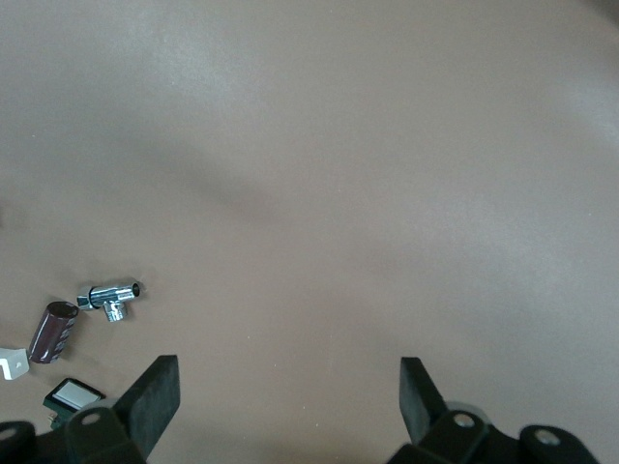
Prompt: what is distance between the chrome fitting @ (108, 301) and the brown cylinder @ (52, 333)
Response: It's about 70mm.

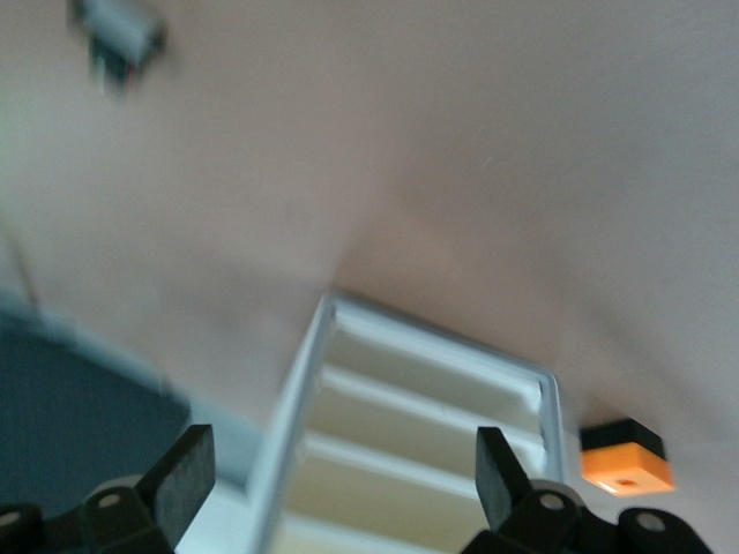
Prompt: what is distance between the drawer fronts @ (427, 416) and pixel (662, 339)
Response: It's about 244mm.

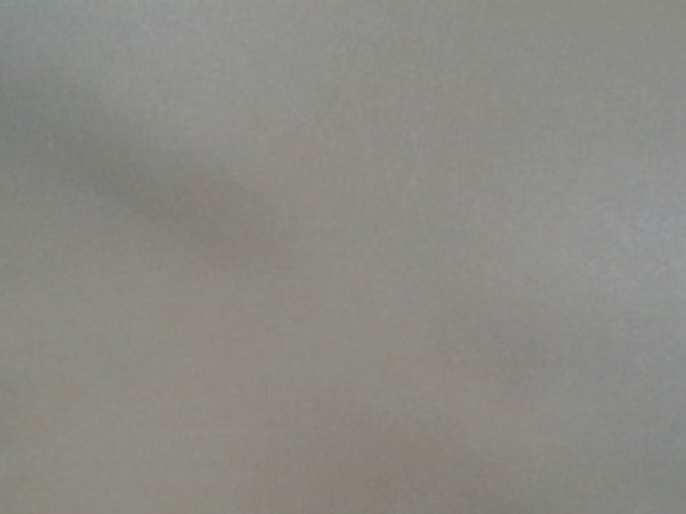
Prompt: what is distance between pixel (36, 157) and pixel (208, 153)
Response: It's about 74mm.

